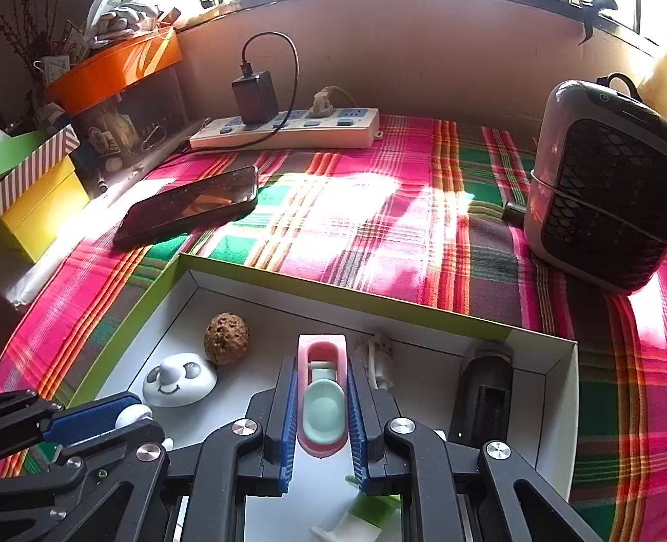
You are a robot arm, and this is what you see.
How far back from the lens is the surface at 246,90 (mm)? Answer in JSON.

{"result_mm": 338}

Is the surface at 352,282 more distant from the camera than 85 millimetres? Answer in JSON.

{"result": true}

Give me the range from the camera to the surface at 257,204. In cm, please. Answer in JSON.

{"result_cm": 28}

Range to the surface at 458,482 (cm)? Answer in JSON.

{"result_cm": 6}

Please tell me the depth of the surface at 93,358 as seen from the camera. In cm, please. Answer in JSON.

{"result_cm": 18}

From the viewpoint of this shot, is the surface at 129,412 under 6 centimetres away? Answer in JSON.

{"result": false}

